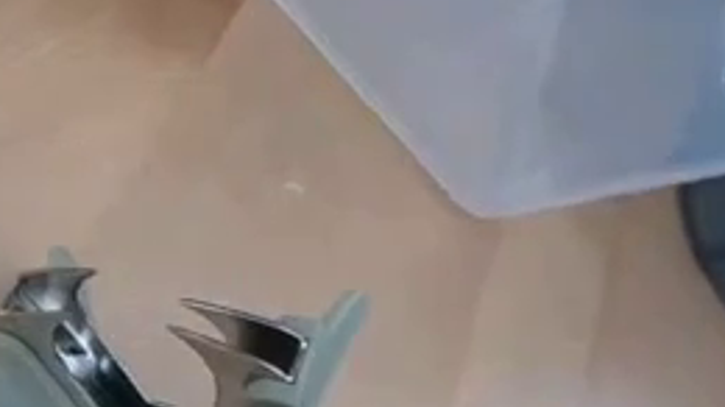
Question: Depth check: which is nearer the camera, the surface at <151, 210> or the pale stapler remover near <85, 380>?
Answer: The pale stapler remover near <85, 380>.

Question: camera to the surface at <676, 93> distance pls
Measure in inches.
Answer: Approximately 7.4 inches.

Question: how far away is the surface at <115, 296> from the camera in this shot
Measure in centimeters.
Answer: Approximately 14.8 centimeters.

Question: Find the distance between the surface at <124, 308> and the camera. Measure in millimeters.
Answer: Approximately 148 millimeters.

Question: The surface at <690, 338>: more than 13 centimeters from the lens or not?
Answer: Yes.

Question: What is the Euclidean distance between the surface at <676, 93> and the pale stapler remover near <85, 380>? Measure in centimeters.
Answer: Approximately 12.4 centimeters.

